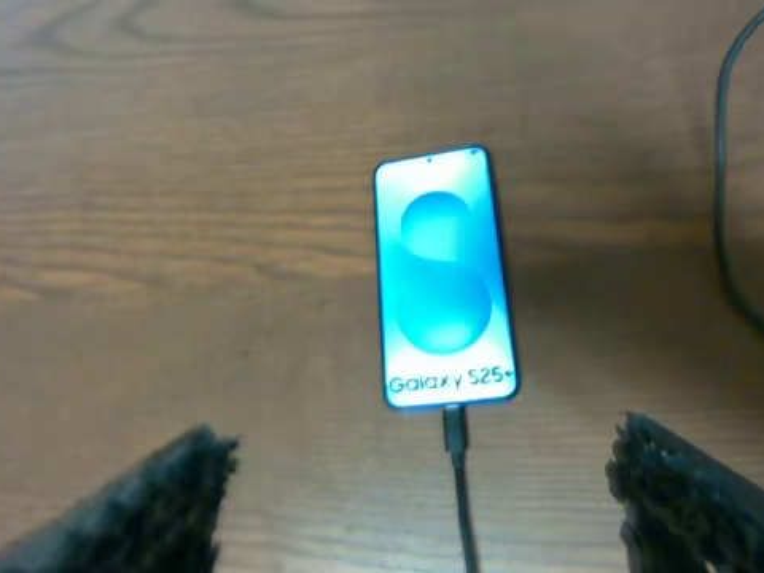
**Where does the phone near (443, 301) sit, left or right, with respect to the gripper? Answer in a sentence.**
To bring the tool in line with the phone near (443, 301), nudge it right.

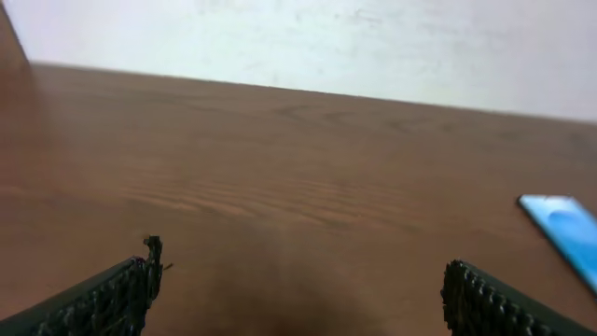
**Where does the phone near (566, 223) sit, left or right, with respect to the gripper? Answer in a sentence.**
To bring the tool in line with the phone near (566, 223), nudge it right.

